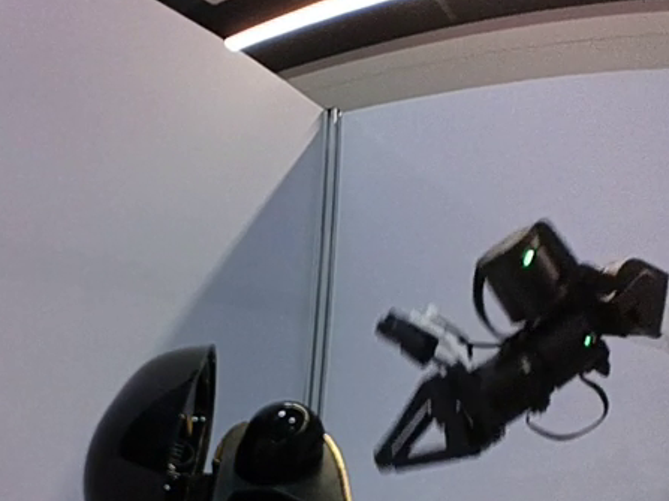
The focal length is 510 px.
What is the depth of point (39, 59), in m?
0.553
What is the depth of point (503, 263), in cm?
34.9
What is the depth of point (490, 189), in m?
0.839
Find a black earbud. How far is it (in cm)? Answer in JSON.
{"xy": [282, 443], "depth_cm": 8.5}
